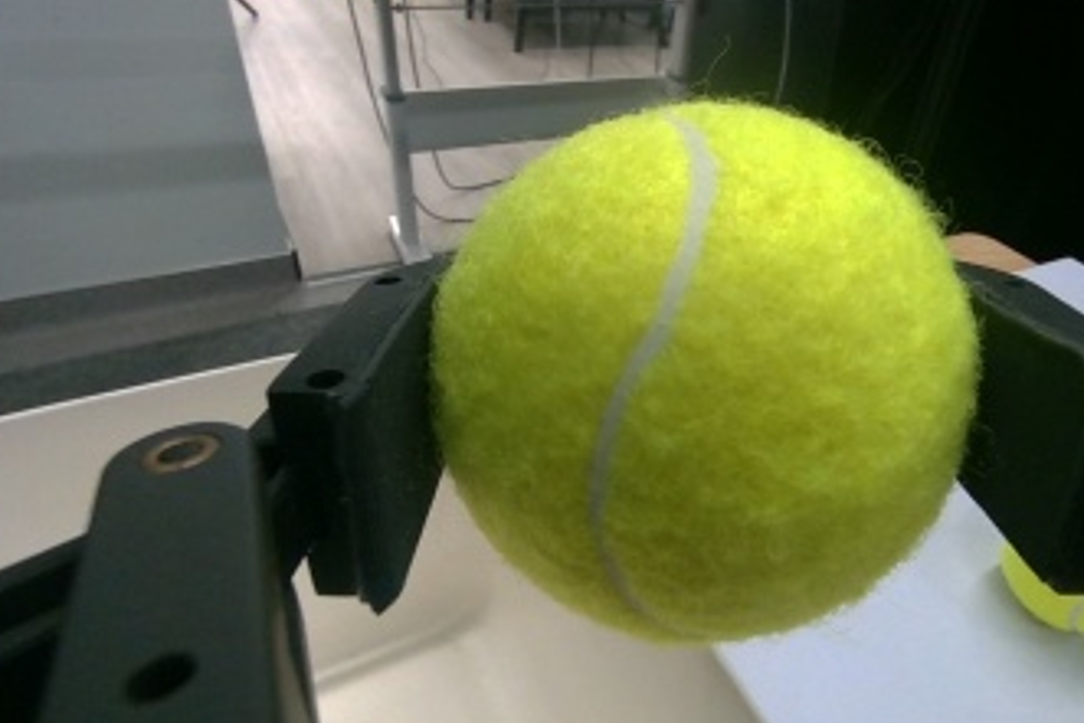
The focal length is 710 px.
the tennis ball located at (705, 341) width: 0.07 m.
